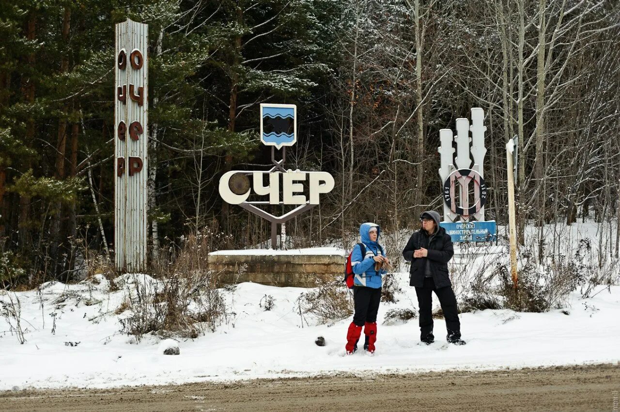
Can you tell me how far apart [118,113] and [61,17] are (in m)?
8.36

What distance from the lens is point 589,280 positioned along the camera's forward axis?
10516 mm

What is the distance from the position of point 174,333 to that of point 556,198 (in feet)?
40.7

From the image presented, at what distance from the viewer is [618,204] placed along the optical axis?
603 inches

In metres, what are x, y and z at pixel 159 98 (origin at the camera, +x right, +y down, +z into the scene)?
(-4.85, -3.48, 19.61)

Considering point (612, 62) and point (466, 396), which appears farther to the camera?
point (612, 62)

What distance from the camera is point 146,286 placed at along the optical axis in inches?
366

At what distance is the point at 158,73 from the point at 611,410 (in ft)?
48.1

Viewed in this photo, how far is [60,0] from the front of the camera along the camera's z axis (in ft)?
49.9

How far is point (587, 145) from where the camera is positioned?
60.6ft

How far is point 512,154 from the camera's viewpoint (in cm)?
896

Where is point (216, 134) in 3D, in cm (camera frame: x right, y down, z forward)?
(-300, -229, 1955)

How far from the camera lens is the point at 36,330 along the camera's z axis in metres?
8.64

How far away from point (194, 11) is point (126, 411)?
1984cm

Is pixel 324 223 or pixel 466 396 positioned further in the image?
pixel 324 223

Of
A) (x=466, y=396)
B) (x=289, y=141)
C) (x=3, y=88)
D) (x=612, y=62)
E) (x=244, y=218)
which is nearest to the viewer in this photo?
(x=466, y=396)

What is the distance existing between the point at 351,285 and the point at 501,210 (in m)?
18.4

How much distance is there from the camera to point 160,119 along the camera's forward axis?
17.0 meters

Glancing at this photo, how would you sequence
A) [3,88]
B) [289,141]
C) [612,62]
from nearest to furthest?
1. [289,141]
2. [3,88]
3. [612,62]

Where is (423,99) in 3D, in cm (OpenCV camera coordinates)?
(377, -352, 2017)

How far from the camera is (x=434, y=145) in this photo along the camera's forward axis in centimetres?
2561

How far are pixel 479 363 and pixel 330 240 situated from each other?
13.2m

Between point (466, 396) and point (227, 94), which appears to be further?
point (227, 94)
